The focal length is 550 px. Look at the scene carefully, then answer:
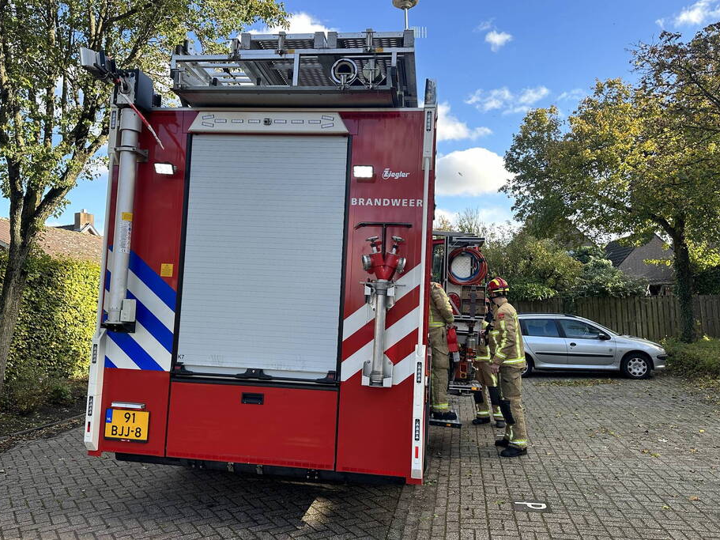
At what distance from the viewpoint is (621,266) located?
31532mm

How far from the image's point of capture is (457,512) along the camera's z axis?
439 centimetres

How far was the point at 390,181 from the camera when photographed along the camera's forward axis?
380 cm

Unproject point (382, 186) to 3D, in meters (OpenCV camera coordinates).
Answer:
(0.15, -0.58, 3.80)

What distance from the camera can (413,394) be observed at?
3.63 meters

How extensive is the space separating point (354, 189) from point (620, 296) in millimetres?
19596

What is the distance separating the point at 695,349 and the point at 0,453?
45.4 ft

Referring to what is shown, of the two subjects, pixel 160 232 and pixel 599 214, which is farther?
pixel 599 214

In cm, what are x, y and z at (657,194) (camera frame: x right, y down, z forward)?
(637, -163, 1188)

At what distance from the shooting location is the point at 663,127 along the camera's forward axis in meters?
11.0

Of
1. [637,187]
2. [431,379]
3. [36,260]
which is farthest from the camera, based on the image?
[637,187]

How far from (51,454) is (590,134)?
14.8 meters

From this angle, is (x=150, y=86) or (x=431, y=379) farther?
(x=431, y=379)

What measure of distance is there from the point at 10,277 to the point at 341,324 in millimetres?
6022

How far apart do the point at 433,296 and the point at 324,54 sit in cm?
324

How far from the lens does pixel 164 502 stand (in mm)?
4509

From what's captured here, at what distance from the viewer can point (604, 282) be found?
828 inches

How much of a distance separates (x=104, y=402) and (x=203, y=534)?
1.16 meters

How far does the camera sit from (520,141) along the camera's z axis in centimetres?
2006

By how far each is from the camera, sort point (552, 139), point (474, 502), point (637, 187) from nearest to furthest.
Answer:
point (474, 502) → point (637, 187) → point (552, 139)

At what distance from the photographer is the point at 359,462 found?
370 cm

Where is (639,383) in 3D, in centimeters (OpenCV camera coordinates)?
(595, 242, 1178)
